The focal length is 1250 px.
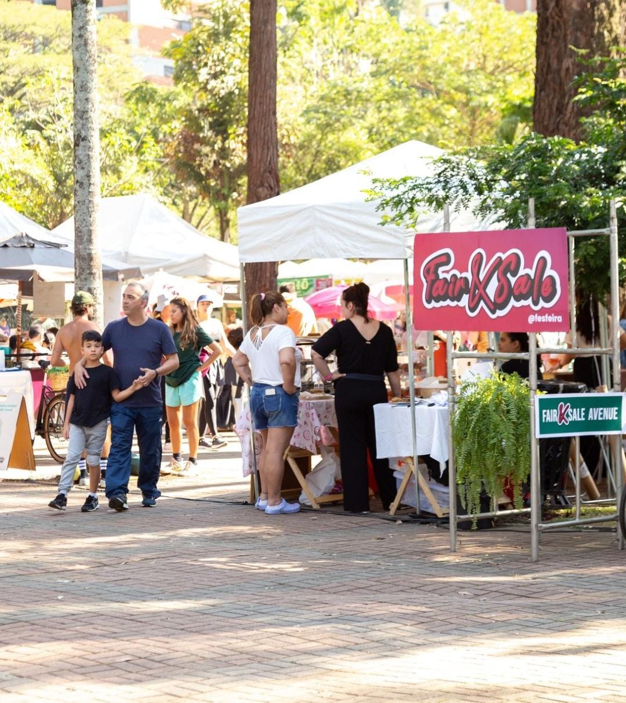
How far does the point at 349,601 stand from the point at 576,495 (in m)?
2.53

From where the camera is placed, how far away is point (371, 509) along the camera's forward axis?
445 inches

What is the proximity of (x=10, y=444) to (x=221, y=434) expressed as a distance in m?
6.05

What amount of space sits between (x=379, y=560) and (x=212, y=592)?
1499mm

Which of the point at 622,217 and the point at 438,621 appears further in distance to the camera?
the point at 622,217

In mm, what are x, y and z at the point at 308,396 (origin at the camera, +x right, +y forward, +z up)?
(-46, 11602, -413)

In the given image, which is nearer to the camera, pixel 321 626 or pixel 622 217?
pixel 321 626

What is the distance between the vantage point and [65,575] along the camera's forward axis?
8.25 metres

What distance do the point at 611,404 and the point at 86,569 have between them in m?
3.83

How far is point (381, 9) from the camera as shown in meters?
53.2

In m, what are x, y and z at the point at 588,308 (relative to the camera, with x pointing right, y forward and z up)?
(2.69, 12.27, 0.42)

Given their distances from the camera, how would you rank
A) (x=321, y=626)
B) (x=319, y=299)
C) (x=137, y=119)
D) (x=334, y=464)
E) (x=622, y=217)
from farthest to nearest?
(x=137, y=119) > (x=319, y=299) > (x=334, y=464) > (x=622, y=217) > (x=321, y=626)

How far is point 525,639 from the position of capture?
20.5 feet

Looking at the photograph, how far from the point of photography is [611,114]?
33.4 feet

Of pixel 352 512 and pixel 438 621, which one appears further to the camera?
pixel 352 512

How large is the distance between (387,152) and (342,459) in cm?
326

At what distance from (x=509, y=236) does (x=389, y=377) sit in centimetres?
274

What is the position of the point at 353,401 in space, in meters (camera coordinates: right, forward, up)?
(0.35, 10.74, -0.43)

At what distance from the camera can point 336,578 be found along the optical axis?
7984 millimetres

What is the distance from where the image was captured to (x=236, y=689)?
17.5 ft

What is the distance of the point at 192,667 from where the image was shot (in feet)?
18.8

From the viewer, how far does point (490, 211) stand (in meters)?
10.2

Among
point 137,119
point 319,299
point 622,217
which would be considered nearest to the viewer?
point 622,217
